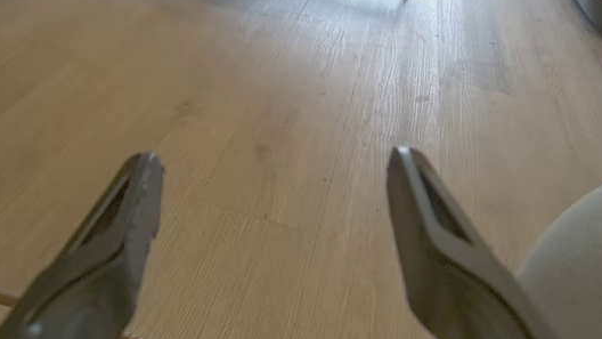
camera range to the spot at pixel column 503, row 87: 129.8 cm.
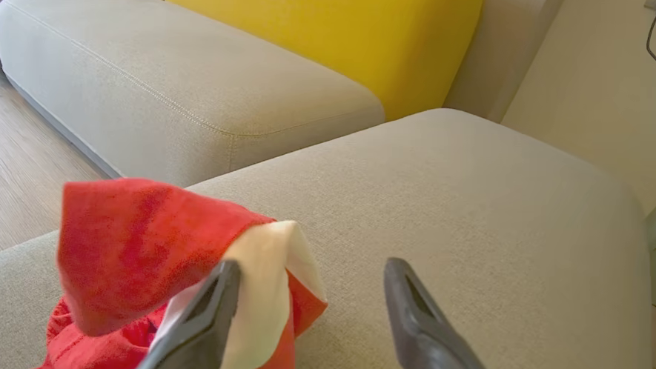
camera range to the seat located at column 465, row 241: 39.5 cm.
